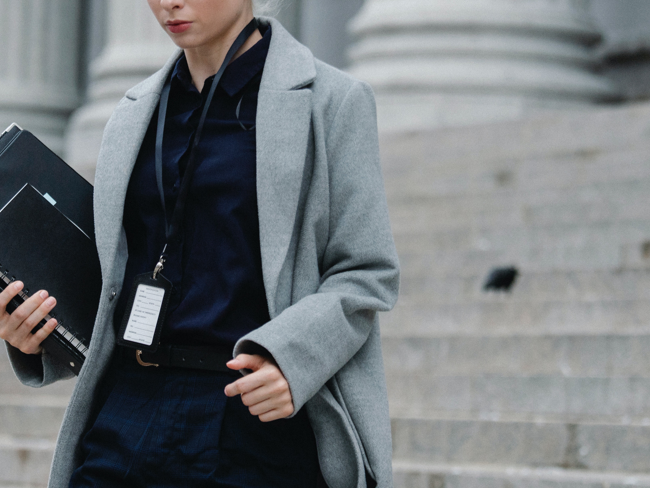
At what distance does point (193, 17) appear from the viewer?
7.27 ft

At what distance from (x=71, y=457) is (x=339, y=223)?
55 centimetres

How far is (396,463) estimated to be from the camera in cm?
504

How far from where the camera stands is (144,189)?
2267mm

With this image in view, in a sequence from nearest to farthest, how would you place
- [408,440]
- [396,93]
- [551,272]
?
[408,440], [551,272], [396,93]

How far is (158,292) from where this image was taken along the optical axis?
7.05 ft

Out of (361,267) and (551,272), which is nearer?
(361,267)

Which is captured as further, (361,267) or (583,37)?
(583,37)

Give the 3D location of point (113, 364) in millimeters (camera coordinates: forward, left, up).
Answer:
(2277, 332, -188)

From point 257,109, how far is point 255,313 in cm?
31

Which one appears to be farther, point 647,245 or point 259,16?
point 647,245

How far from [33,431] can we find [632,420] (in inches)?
100

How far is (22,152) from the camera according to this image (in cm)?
234

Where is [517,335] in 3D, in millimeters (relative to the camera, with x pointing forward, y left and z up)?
(5515, -717, -341)

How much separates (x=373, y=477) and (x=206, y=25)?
0.73m

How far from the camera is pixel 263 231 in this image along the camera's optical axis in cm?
217

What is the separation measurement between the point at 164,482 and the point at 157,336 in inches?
8.4

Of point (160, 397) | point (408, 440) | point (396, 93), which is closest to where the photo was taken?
point (160, 397)

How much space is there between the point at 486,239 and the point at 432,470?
245 centimetres

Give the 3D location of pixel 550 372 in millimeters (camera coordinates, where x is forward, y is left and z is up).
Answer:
(5341, -815, -466)

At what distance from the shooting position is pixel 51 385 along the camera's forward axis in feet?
21.0

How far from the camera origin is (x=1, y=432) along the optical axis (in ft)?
20.4

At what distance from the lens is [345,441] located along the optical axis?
7.14 feet
